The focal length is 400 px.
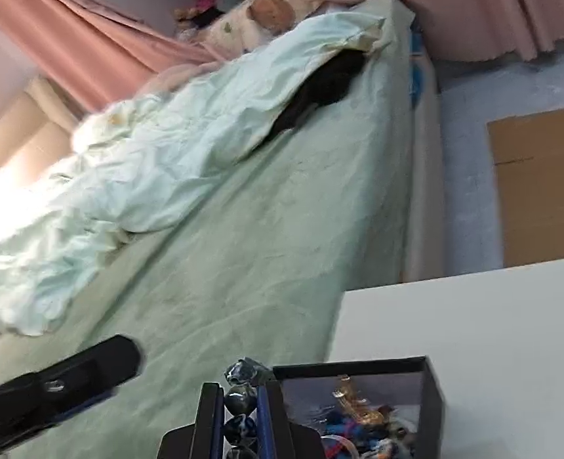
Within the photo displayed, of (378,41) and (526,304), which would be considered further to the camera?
(378,41)

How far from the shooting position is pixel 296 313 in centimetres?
36.5

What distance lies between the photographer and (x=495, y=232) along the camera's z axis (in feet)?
2.82

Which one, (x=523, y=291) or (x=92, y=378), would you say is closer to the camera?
(x=92, y=378)

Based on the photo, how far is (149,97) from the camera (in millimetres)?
1340

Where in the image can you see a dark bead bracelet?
[242,429]

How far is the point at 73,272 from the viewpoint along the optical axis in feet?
2.63

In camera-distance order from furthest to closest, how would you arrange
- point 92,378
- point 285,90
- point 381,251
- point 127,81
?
point 127,81 > point 285,90 > point 381,251 > point 92,378

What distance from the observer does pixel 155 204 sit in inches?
28.55

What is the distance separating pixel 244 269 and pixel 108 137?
1150 millimetres

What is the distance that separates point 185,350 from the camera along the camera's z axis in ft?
1.34

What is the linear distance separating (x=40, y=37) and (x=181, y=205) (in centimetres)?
187.7

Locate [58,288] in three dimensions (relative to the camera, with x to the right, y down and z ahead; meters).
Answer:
(-0.486, 0.117, 0.781)

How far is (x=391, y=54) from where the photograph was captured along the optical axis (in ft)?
2.73

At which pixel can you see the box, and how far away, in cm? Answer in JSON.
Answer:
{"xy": [431, 419], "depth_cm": 18.7}

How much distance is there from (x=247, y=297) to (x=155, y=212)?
1.230 feet

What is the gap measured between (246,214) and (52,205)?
0.81 m

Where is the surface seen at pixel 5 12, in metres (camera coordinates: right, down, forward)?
(-1.476, -1.314, 1.651)

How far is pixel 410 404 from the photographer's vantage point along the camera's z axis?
0.704ft
